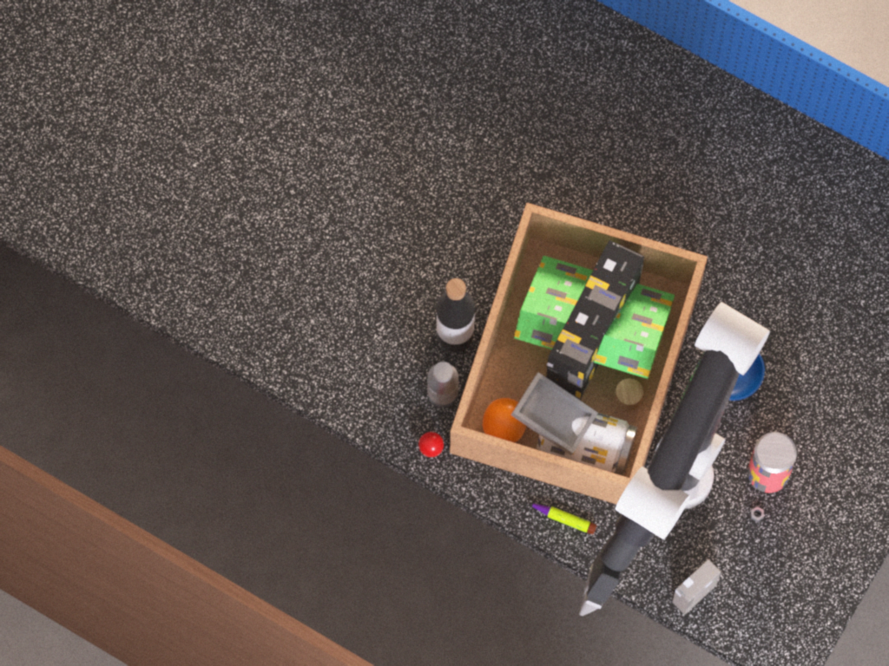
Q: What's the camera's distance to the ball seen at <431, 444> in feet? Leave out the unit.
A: 17.6
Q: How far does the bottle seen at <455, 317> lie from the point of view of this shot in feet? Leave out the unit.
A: 17.4
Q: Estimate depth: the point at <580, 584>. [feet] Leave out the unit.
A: 20.5
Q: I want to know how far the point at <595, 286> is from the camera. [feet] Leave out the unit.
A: 17.4
